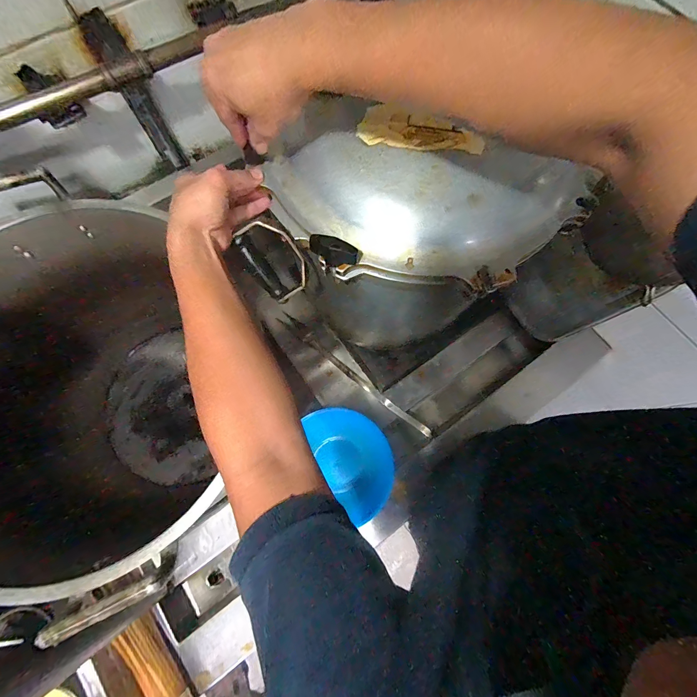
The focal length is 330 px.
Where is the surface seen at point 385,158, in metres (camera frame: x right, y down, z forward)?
(0.040, -0.203, 0.351)

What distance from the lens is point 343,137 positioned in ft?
1.18

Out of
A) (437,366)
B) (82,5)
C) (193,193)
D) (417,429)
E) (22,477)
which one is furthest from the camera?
(437,366)

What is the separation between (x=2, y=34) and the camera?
1.158 ft

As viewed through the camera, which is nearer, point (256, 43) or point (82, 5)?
point (256, 43)

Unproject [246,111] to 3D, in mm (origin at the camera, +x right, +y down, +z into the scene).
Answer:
(-88, -205, 285)

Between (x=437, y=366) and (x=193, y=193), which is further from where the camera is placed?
(x=437, y=366)

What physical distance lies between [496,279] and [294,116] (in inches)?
10.12

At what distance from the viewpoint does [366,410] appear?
0.72 metres

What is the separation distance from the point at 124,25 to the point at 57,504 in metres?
0.62

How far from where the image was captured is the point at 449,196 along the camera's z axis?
13.71 inches

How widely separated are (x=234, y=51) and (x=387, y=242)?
0.673 ft

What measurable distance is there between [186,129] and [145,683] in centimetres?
86.6

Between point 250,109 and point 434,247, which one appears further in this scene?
point 434,247

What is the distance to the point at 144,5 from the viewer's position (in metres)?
0.40

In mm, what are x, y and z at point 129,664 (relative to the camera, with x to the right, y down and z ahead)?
(-331, 477, 496)

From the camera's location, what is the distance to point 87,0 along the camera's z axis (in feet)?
1.19

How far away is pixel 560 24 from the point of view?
19.2 cm

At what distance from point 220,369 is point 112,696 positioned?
546mm

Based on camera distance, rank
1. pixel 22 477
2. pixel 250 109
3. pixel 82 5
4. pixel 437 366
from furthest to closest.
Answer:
pixel 437 366 → pixel 22 477 → pixel 82 5 → pixel 250 109

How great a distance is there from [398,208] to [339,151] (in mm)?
93

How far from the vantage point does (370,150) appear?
0.35 metres

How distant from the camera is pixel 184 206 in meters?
0.32
